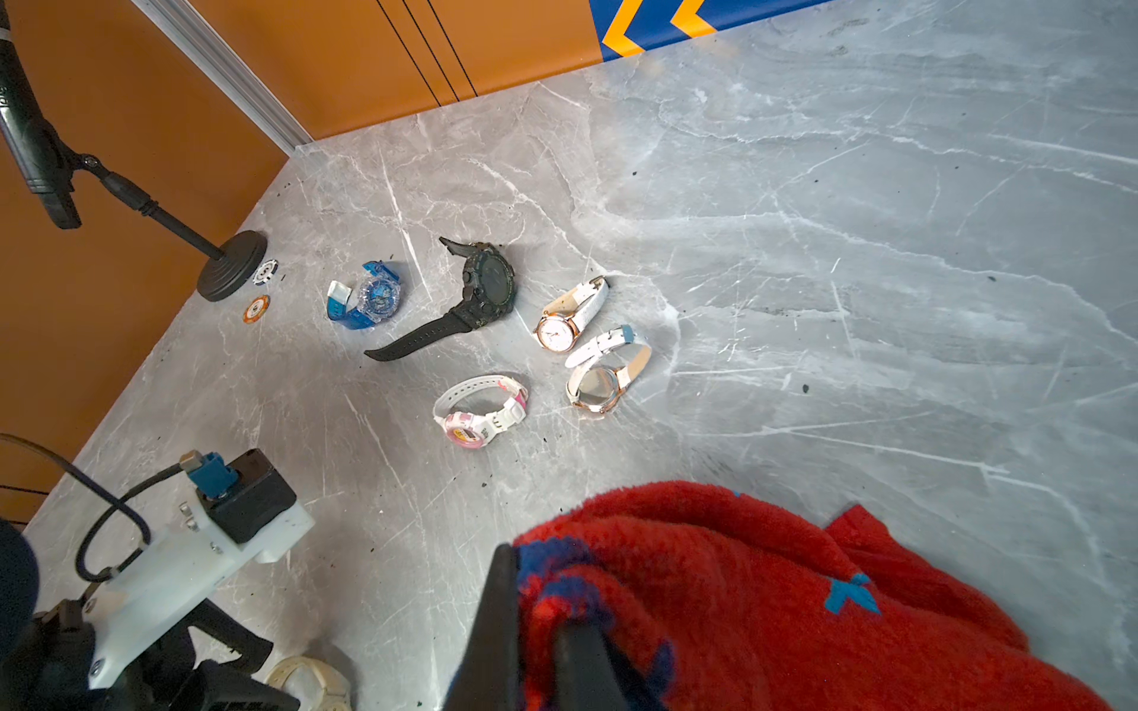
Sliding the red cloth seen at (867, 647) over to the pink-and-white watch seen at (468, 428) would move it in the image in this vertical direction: up.
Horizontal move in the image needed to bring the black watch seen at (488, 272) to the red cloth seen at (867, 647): right.
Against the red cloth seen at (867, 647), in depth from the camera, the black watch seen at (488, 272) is farther.
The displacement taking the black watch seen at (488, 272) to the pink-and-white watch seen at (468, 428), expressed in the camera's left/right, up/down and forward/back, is 0.2 inches to the left, 4.2 inches down and 1.8 inches back.
